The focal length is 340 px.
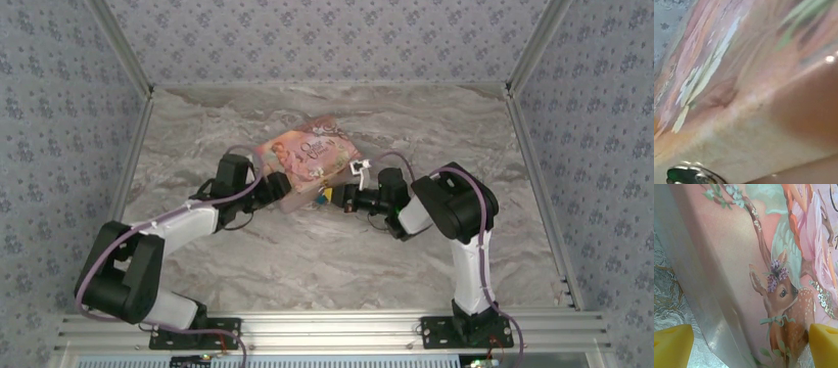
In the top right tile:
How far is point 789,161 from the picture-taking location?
6.4cm

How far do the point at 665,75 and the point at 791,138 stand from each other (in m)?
0.101

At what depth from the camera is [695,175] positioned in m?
0.081

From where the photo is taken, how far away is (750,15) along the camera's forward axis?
0.079 meters

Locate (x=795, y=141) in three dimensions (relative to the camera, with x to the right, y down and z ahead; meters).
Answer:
(0.009, 0.008, 0.057)

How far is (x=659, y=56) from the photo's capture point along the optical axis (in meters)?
0.660

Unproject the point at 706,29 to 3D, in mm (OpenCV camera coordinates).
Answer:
(-13, -20, 118)

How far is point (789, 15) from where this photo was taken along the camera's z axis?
0.059 meters

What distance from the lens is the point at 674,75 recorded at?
5.03 inches

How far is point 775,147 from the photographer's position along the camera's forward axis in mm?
61

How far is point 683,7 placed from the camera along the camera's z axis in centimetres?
66.1

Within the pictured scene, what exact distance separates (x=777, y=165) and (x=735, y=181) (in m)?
0.019

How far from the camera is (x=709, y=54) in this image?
0.318 feet

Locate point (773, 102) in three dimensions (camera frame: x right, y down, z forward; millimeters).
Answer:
(4, 2, 51)
